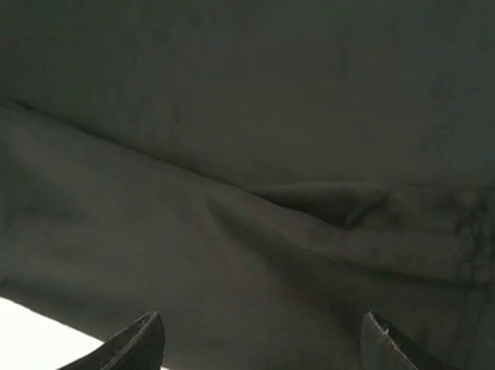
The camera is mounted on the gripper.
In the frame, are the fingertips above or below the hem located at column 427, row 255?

Below.

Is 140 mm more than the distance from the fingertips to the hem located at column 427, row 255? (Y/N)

Y.

